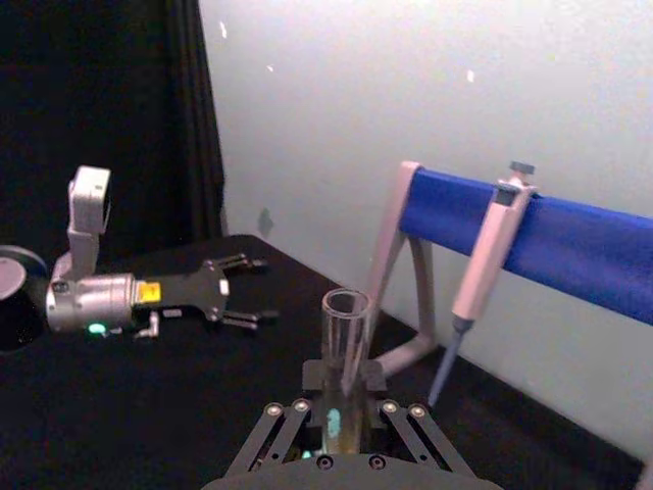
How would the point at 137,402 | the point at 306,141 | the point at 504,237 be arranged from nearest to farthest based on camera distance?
the point at 504,237
the point at 137,402
the point at 306,141

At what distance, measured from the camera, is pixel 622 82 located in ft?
1.15

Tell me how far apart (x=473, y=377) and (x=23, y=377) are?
1.845 ft

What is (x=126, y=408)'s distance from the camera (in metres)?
0.45

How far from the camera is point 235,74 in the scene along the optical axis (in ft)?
2.82

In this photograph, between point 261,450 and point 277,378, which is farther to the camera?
point 277,378

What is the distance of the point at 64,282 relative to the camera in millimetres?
375

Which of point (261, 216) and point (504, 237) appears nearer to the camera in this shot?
point (504, 237)

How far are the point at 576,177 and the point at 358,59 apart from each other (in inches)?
13.40

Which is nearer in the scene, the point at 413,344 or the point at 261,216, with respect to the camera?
the point at 413,344

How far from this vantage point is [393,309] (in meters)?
0.65

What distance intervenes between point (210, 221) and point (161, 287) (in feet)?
2.08

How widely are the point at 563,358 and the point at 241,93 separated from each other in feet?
2.48

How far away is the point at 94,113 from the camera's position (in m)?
0.85

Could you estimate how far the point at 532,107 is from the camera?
415mm

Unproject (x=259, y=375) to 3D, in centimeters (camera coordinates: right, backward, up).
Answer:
(-8.1, -50.6, -16.4)

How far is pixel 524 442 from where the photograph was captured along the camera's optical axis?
0.42 m

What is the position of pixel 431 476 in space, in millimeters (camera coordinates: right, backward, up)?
(26, -96, -56)

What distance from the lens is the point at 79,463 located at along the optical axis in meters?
0.38

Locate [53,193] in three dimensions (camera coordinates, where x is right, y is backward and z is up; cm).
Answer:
(-57.0, -84.1, 10.9)

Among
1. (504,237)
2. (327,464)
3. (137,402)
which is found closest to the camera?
(327,464)

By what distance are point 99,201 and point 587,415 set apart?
0.54 metres

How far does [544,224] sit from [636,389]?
22.5cm
